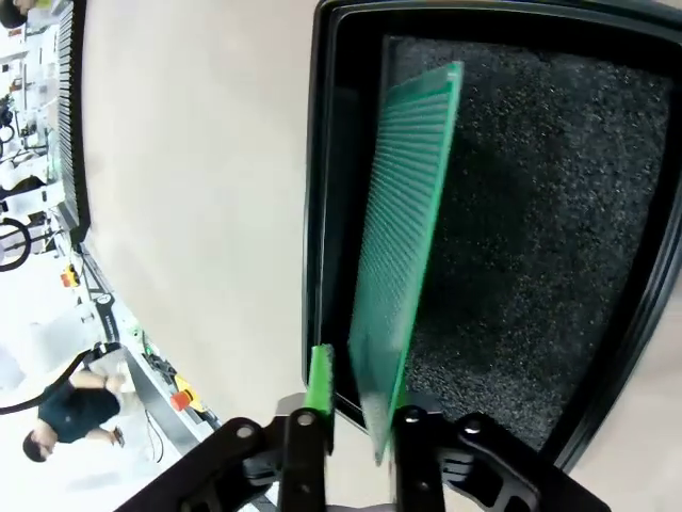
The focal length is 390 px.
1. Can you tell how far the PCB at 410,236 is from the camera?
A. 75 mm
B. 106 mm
B. 106 mm
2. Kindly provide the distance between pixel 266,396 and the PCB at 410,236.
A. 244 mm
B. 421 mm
A. 244 mm
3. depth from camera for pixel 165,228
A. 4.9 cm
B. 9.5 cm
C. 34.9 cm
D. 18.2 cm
C. 34.9 cm
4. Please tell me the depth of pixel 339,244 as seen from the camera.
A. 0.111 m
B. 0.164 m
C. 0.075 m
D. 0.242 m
B. 0.164 m
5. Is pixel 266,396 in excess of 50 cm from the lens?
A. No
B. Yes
A. No
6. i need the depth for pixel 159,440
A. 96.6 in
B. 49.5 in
B. 49.5 in
